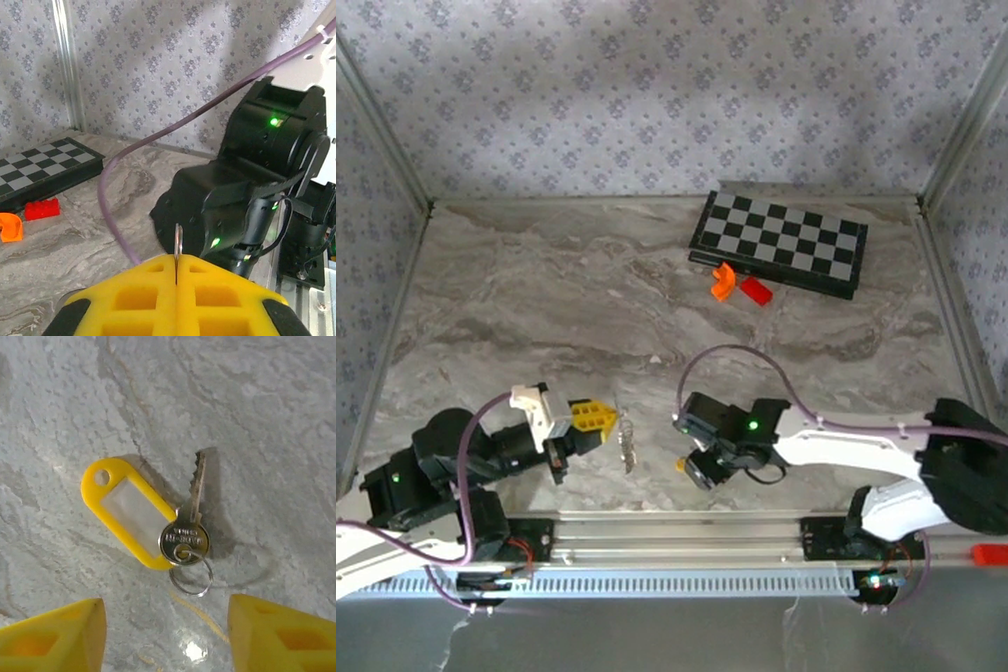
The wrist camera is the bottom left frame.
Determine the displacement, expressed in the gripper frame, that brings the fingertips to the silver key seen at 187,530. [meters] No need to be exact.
Right 0.01 m, up 0.01 m and forward 0.03 m
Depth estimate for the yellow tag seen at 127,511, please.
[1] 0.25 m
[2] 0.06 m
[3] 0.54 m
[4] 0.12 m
4
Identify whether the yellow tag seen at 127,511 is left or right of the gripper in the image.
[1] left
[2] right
1
